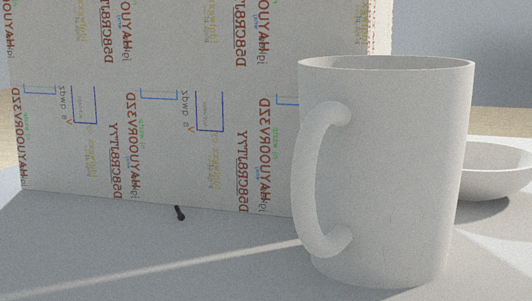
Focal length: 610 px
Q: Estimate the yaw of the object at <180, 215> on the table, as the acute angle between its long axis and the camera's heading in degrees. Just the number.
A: 16
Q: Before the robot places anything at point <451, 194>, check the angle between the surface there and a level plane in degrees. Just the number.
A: 85
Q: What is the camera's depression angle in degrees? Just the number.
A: 13
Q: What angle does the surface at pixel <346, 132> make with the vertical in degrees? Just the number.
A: 3
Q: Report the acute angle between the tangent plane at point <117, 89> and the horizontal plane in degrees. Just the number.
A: 90
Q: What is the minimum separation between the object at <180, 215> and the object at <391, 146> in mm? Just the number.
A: 90
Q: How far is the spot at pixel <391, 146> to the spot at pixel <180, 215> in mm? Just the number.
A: 163
